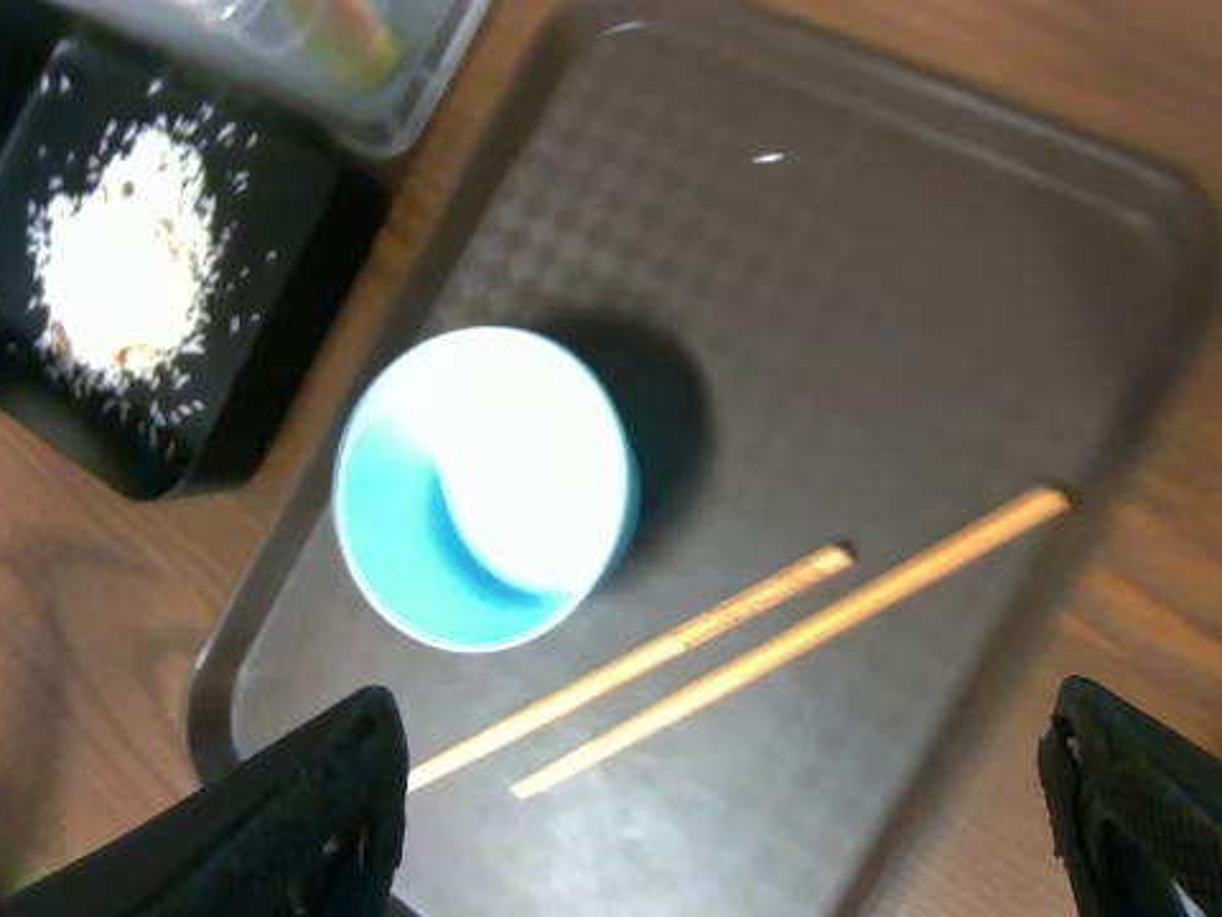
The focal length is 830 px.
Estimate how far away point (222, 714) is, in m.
0.38
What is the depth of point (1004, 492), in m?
0.30
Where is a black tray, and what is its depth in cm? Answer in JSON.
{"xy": [759, 212], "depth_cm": 34.0}
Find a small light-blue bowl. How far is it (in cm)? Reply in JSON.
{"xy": [482, 472], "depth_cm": 35.5}
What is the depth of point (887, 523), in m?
0.31
